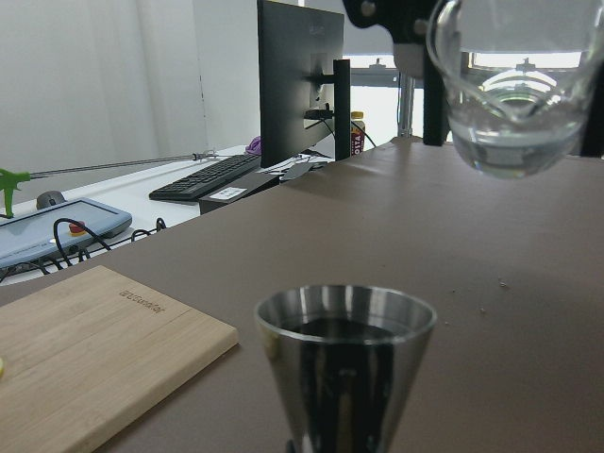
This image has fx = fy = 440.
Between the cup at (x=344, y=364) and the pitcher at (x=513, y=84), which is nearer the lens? cup
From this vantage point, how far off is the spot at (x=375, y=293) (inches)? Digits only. 5.1
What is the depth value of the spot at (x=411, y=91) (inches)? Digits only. 49.1
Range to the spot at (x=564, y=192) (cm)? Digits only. 82.9
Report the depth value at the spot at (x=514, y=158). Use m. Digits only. 0.139
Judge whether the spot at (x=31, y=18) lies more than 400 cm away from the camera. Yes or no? no
